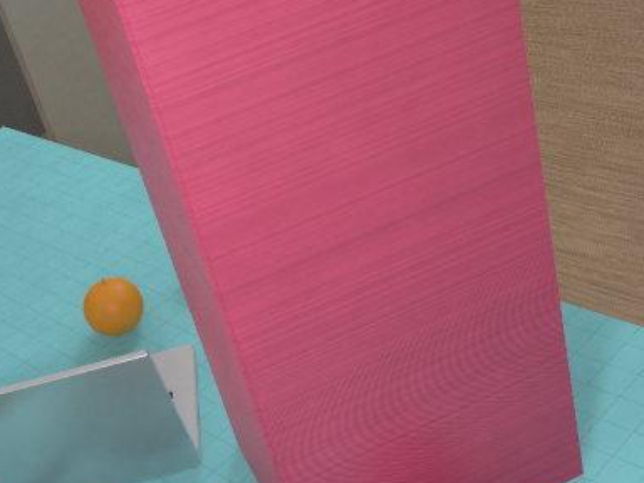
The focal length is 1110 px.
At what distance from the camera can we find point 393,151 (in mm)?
834

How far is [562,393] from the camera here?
101.5 cm

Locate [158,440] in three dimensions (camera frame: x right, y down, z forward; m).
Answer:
(-0.172, 0.209, 1.155)

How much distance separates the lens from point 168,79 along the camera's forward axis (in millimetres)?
743

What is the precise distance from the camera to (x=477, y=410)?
3.229 feet

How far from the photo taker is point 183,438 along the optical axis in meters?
1.161

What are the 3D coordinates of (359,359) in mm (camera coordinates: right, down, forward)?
(31, 97, 909)

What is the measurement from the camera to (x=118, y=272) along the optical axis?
5.217 ft

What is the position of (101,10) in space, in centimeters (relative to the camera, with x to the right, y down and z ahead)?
(-16.1, -16.9, 80.7)

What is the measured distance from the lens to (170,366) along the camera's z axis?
135.1 cm

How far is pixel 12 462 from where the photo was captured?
1.135m

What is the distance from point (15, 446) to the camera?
1118 millimetres
